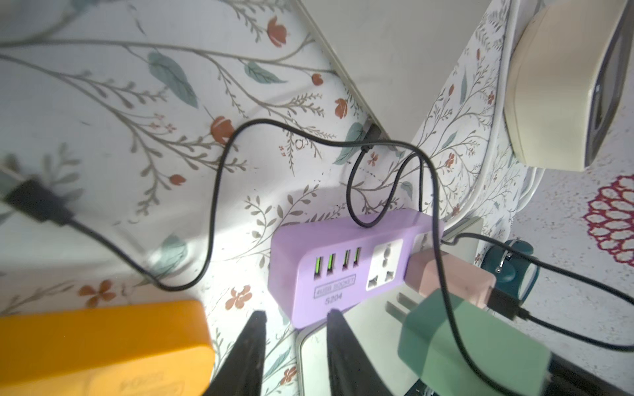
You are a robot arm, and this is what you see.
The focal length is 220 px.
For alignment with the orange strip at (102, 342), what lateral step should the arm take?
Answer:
3.0 in to the left, roughly.
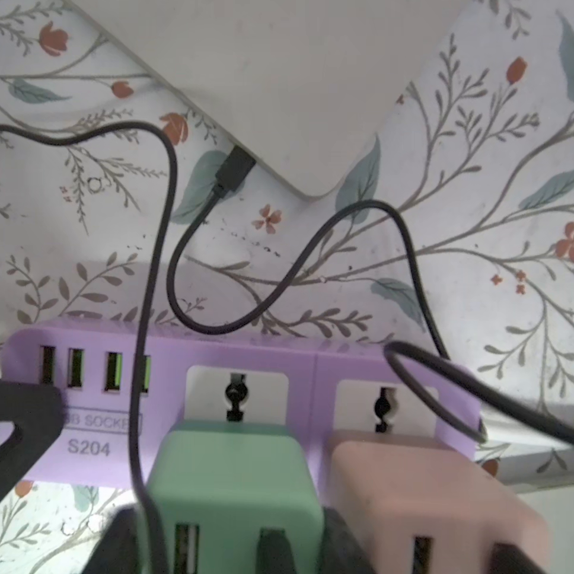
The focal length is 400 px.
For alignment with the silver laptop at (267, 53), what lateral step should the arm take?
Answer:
0.5 in to the right, roughly.
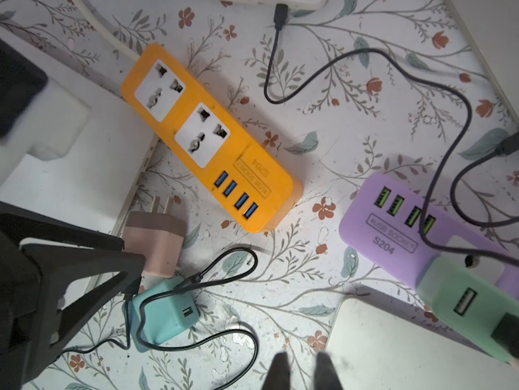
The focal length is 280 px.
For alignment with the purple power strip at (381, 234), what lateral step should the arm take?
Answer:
2.0 in to the right, roughly.
